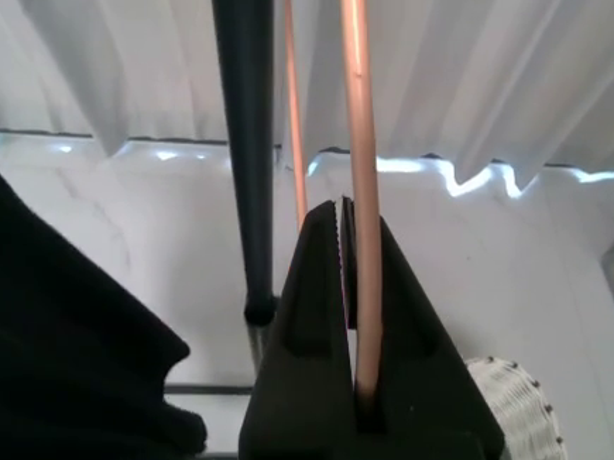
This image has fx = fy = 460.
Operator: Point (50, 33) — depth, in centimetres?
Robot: The depth of point (50, 33) is 98.8 cm.
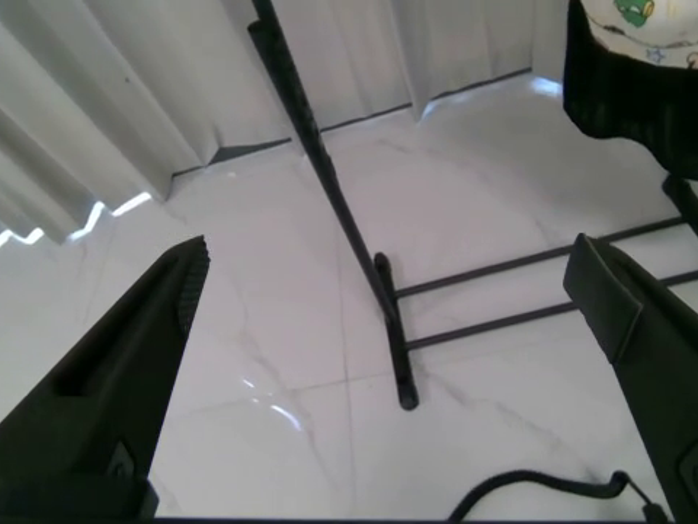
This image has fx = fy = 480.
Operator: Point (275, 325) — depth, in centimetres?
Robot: The depth of point (275, 325) is 122.5 cm.
